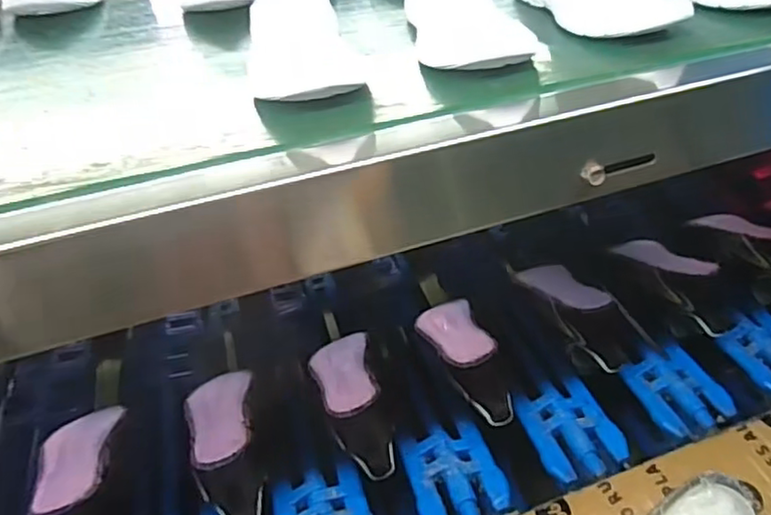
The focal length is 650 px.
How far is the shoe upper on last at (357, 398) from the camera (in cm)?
71.7
